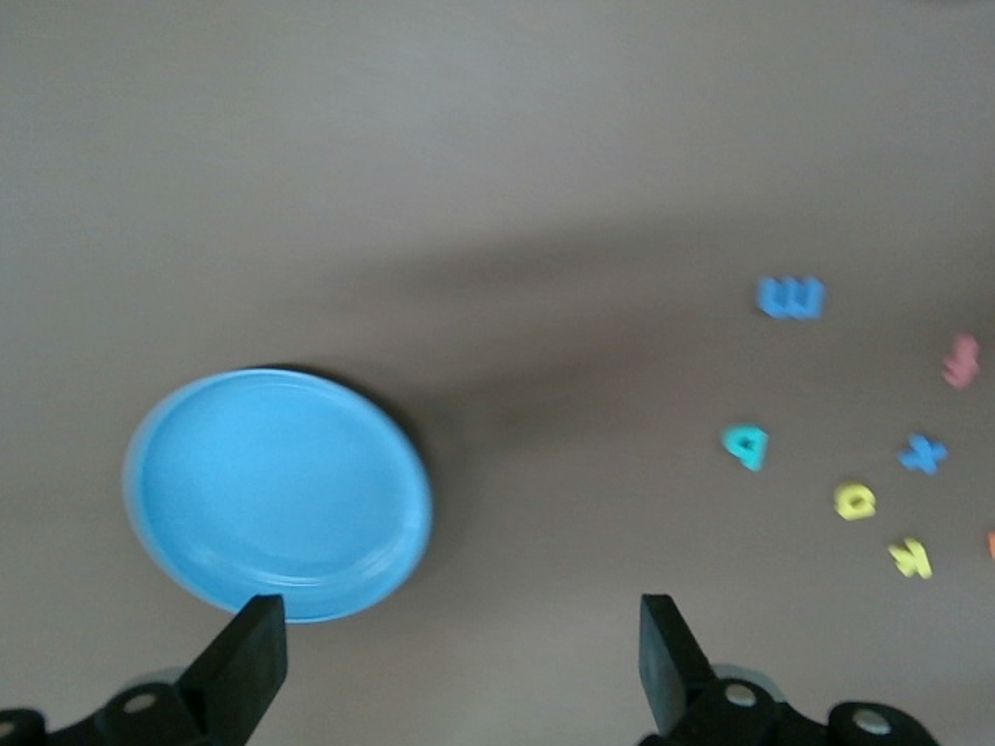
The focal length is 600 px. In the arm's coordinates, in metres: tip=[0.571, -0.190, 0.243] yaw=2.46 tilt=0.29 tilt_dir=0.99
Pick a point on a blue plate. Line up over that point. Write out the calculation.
Blue plate: pixel (274, 482)
Going straight down, the gripper lands at: (474, 334)
Error right in the picture ≈ -0.143 m
Error up in the picture ≈ -0.101 m
Picture right, in the arm's axes = (cos(yaw), sin(yaw)) = (cos(2.46), sin(2.46)) = (-0.777, 0.630)
Picture up, in the arm's axes = (-sin(yaw), cos(yaw)) = (-0.630, -0.777)
Move = error right · picture right + error up · picture up = -0.143 · (-0.777, 0.630) + (-0.101) · (-0.630, -0.777) = (0.175, -0.012) m
New position = tip + move = (0.571, -0.190) + (0.175, -0.012) = (0.746, -0.202) m
Length of the move = √(0.175² + (-0.012)²) = 0.175 m
Already lined up (within 0.02 m)? 0.175 ≥ 0.02, so no
